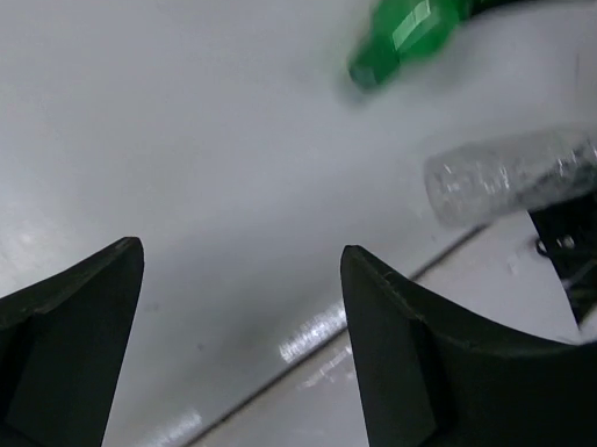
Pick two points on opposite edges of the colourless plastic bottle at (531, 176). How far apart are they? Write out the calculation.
True span ≈ 6.9 cm
Edge pixels: (521, 136), (539, 208)
Span in the image = √((539 − 521)² + (208 − 136)²) = 74 px
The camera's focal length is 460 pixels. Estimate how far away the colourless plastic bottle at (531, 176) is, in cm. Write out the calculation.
Distance from the camera = focal length × true span ÷ span in the image = 460 × 6.9 ÷ 74 = 42.9 cm
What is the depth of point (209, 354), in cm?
29.1
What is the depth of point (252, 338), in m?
0.30
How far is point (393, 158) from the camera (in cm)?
36.6
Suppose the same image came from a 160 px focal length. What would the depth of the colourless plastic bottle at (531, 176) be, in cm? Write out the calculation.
Distance from the camera = focal length × true span ÷ span in the image = 160 × 6.9 ÷ 74 = 14.9 cm
